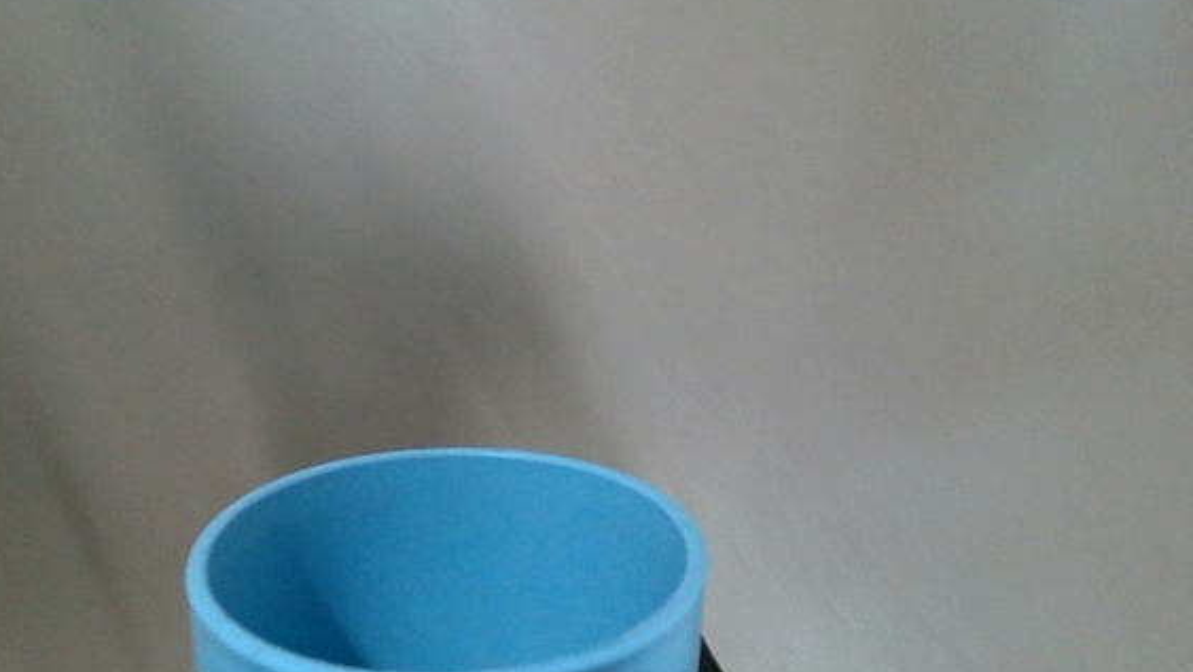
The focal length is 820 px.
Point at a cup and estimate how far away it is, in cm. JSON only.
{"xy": [446, 639], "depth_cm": 15.3}
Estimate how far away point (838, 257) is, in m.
0.287
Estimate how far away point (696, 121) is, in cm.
29.3
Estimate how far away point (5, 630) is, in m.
0.302
